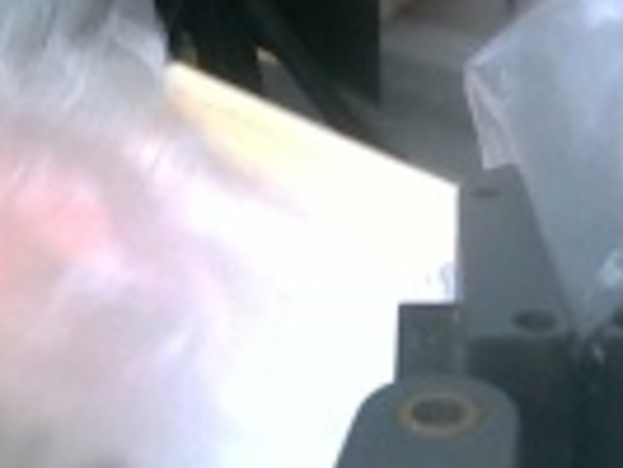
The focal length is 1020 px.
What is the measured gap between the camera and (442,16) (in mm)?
2160

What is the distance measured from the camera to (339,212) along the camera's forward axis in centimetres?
63.6

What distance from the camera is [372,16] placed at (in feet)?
5.195

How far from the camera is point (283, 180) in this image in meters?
0.670

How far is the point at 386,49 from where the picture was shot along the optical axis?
6.897 feet

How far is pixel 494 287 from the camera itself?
0.285 ft

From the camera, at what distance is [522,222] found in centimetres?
10.0
